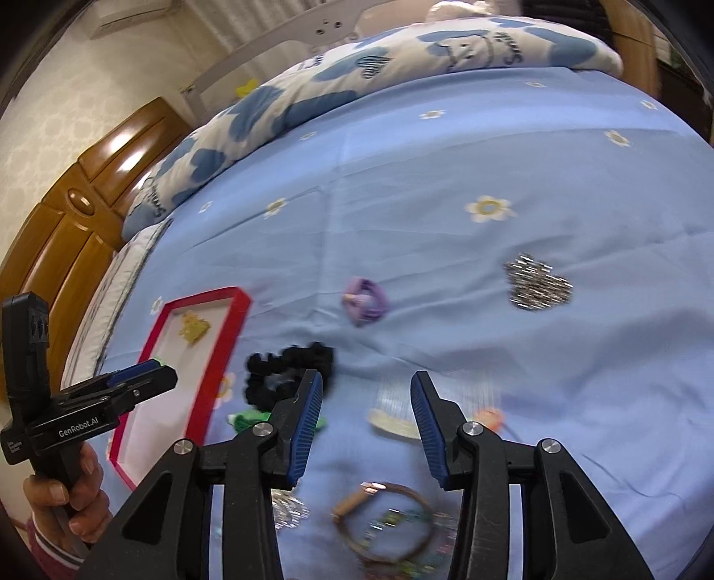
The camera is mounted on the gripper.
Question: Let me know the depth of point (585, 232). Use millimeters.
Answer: 187 millimeters

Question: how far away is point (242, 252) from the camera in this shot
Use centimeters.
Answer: 38.5 centimeters

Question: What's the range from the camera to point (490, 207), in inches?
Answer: 9.7 inches

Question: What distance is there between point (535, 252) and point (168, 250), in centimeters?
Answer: 77.2 centimeters

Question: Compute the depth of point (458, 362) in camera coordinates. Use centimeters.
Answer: 17.8 centimeters

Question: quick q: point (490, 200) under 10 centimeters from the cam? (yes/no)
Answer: no

